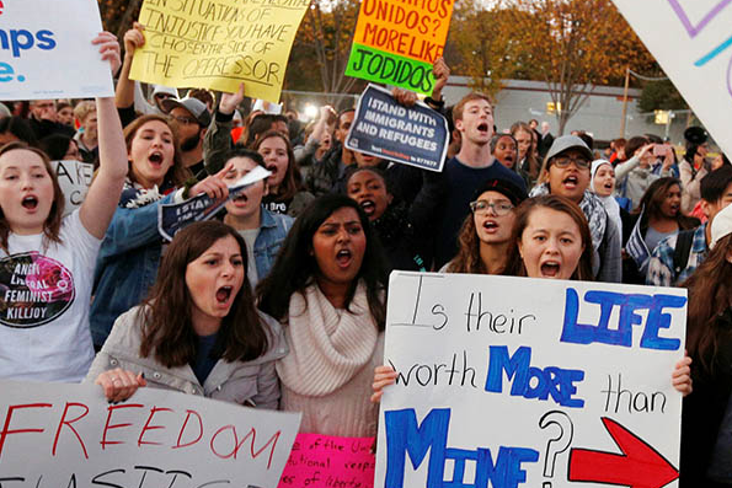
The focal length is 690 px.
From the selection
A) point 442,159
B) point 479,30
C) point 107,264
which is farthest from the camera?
point 479,30

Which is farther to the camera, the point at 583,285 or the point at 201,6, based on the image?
the point at 201,6

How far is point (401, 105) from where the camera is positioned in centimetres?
496

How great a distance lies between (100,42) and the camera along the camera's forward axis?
130 inches

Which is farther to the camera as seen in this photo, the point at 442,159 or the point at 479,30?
the point at 479,30

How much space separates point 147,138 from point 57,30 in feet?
3.35

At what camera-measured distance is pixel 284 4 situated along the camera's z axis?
4.98 m

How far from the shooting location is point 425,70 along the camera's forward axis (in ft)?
17.8

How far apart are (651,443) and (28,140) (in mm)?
5338

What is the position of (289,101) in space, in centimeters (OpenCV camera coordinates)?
(-225, -428, 2108)

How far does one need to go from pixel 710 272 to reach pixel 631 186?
574cm

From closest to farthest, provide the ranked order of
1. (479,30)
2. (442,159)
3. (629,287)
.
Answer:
(629,287), (442,159), (479,30)

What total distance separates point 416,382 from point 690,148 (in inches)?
334

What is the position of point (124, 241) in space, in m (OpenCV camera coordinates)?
(-1.13, -0.01, 3.38)

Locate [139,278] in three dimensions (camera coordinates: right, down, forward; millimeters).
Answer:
(-1103, 169, 3505)

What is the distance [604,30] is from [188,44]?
25982 millimetres

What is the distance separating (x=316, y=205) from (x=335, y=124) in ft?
16.5

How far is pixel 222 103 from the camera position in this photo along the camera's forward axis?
5344 mm

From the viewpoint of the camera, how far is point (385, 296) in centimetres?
289

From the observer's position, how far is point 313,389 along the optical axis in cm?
263

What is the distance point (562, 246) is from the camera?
2712mm

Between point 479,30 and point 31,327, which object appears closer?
point 31,327

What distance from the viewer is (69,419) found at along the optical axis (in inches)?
84.8
